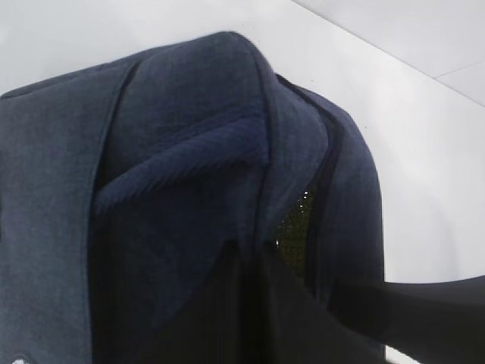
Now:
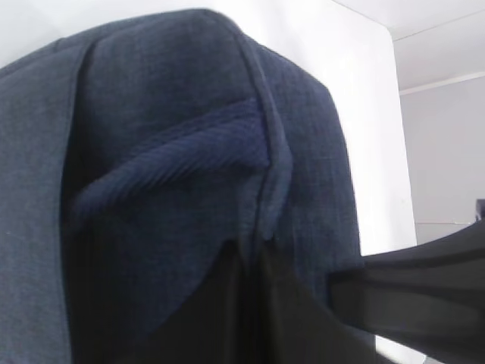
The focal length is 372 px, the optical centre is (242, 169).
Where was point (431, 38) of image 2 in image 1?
out of view
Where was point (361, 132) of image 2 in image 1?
out of view
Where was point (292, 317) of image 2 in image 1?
on the gripper
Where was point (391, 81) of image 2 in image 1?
out of view
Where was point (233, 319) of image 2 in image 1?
on the gripper
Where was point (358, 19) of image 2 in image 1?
out of view
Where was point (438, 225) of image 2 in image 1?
out of view
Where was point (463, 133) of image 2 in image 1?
out of view
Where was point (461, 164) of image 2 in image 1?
out of view
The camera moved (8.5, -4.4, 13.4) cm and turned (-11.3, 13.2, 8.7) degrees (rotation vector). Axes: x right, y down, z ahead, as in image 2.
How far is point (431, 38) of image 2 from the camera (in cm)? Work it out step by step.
In image 1: out of view, so can't triangulate
Depth ≈ 82.9 cm
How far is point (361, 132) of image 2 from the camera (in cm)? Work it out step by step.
In image 1: out of view, so can't triangulate
Depth ≈ 63.7 cm
